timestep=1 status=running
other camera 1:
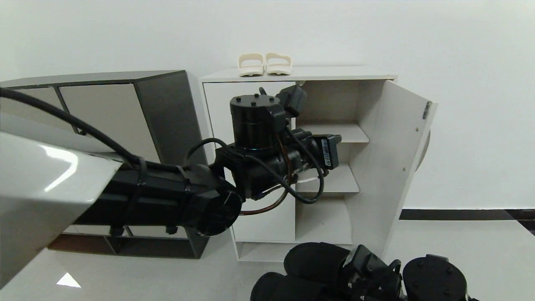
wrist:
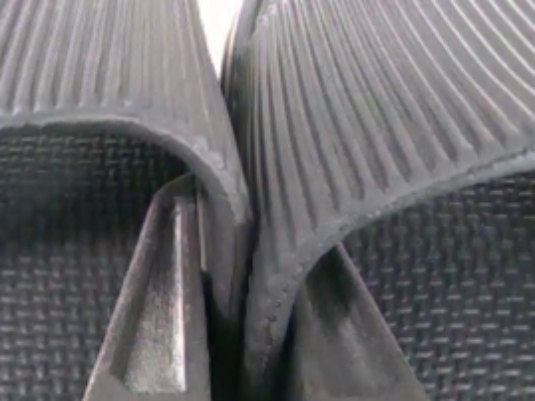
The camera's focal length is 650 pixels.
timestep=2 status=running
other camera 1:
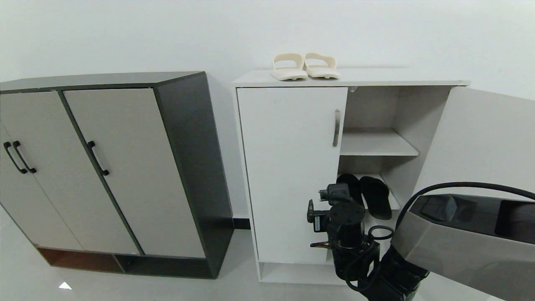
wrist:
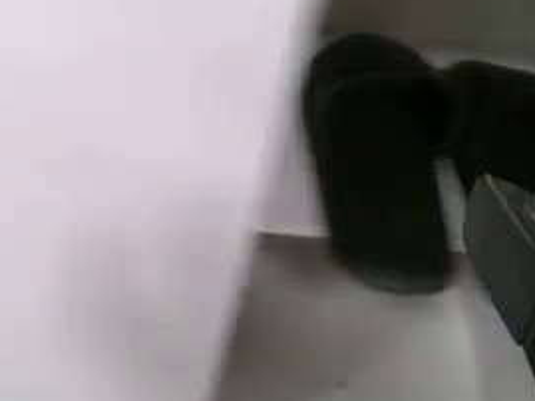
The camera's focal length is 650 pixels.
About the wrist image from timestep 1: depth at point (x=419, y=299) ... 12 centimeters.
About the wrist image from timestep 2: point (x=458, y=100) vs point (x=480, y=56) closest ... Point (x=458, y=100).
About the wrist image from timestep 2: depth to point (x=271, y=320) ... 66 centimeters.
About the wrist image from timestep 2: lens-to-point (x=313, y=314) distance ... 67 centimeters.
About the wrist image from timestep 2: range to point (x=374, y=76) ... 49 centimeters.
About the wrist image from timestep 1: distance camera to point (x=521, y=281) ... 12 centimeters.
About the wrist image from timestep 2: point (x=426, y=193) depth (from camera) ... 45 centimeters.
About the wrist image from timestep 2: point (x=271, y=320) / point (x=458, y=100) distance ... 29 centimeters.
